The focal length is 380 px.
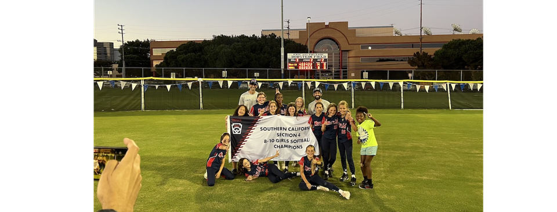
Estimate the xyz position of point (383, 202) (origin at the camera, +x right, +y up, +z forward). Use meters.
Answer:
(1.81, -1.67, 6.57)

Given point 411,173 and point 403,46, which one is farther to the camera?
point 403,46

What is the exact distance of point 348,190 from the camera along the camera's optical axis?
7.48 metres

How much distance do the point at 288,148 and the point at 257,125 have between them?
0.92m

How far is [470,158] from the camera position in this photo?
34.1 ft

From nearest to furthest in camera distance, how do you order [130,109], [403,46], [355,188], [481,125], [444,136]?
[355,188], [444,136], [481,125], [130,109], [403,46]

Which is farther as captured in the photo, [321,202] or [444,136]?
[444,136]

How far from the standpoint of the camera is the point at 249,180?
809 cm

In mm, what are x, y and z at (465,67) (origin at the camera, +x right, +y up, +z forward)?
(28882, 5911, 58719)

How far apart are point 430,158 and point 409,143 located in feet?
8.78

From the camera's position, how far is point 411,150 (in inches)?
461

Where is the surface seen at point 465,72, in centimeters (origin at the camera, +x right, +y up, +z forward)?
(2162, 390, 4409)

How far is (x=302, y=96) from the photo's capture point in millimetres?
28000

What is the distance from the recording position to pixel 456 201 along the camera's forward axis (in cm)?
661

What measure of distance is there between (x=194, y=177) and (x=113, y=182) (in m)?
7.05

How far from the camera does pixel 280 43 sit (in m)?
63.5

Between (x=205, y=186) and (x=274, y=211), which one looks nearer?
(x=274, y=211)

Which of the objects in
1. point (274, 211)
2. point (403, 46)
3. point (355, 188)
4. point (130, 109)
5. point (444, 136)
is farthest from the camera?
point (403, 46)

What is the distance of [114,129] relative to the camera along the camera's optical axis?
16.0m

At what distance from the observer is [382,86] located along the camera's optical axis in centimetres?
2719

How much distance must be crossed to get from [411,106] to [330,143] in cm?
2197

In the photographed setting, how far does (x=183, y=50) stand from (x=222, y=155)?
221ft

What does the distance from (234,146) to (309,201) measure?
9.27 feet
